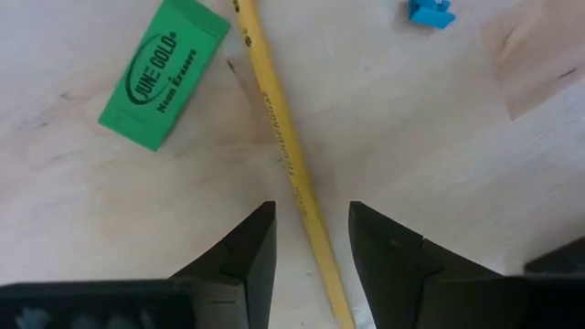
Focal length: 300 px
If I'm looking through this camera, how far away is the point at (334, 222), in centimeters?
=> 11.7 centimeters
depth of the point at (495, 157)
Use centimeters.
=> 12.7 centimeters
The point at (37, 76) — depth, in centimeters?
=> 9.0 centimeters
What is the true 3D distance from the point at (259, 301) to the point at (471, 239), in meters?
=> 0.107 meters
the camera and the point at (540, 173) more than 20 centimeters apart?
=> no
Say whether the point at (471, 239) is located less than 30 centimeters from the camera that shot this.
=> yes
